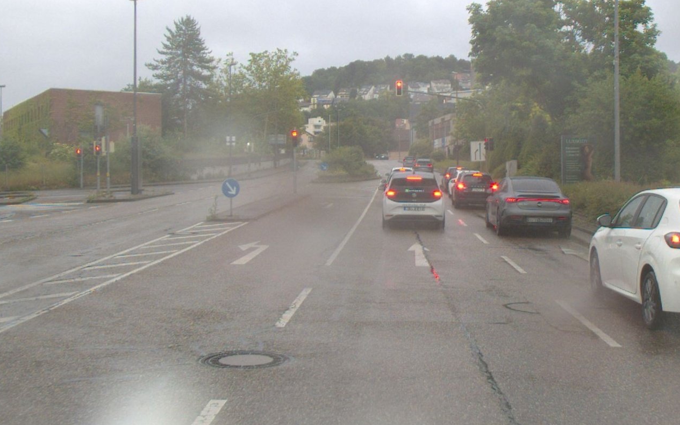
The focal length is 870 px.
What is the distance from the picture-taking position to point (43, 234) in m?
22.9

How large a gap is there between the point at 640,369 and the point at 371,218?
22.5m

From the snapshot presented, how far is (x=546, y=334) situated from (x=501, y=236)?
534 inches

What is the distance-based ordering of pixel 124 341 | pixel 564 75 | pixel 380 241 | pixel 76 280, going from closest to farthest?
pixel 124 341 → pixel 76 280 → pixel 380 241 → pixel 564 75

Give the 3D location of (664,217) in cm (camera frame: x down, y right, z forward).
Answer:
(5, 320, 837)

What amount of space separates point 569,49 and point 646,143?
12719 mm

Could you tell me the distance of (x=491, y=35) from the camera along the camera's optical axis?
126ft

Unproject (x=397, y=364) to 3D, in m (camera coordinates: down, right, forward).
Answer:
(1.18, 0.47, 7.11)

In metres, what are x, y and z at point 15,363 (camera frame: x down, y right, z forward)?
(1.17, -2.62, 7.32)

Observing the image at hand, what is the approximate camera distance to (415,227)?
23886mm

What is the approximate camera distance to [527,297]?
11.0m

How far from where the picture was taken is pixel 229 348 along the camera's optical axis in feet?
26.2

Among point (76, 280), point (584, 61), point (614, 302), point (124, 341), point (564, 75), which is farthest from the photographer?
point (584, 61)

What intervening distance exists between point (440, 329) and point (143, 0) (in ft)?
135

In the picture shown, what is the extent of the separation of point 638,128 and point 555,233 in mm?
10193

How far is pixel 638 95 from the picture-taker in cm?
2982

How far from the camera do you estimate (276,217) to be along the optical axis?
2948 cm

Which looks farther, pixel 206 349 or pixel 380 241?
pixel 380 241

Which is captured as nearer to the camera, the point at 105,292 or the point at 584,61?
the point at 105,292

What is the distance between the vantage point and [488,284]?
41.0ft

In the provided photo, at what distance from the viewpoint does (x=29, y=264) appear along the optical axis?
15414 millimetres

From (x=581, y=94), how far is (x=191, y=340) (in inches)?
1196
